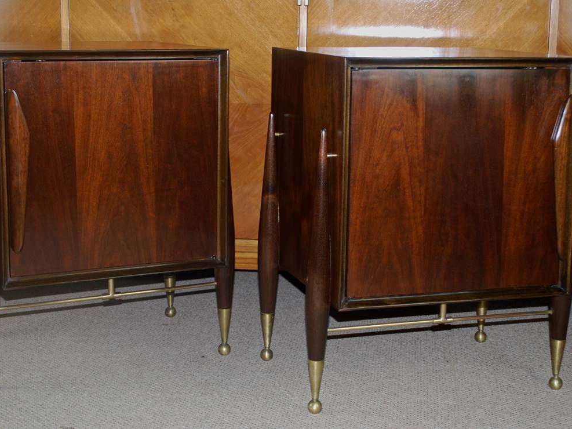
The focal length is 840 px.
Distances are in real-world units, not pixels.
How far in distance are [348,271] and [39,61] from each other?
0.68 meters

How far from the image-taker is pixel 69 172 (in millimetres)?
1586

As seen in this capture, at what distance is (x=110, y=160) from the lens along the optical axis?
1.62m

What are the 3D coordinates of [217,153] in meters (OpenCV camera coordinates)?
(-0.14, -0.12, 1.72)

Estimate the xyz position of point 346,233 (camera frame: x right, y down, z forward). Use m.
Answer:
(0.11, 0.03, 1.52)

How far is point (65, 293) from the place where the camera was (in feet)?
7.58

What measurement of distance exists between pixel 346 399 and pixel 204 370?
32cm

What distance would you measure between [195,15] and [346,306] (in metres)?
1.02

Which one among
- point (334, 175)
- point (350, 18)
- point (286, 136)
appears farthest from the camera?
point (350, 18)

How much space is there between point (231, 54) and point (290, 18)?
0.60 feet

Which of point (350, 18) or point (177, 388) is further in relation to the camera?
point (350, 18)

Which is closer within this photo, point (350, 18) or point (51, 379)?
point (51, 379)

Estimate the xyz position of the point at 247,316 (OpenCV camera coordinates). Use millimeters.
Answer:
(-97, 258, 2139)

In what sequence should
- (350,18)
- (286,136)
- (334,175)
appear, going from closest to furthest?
(334,175) → (286,136) → (350,18)

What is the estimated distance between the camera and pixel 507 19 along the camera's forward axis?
7.09ft

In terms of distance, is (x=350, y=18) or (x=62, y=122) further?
(x=350, y=18)

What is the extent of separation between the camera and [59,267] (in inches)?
64.0

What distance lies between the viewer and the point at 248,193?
2338 mm

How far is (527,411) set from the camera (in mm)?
1626

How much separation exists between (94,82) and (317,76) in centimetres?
42

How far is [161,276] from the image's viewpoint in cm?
242

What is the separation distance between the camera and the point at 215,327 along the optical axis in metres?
2.05

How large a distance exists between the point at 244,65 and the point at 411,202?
34.0 inches
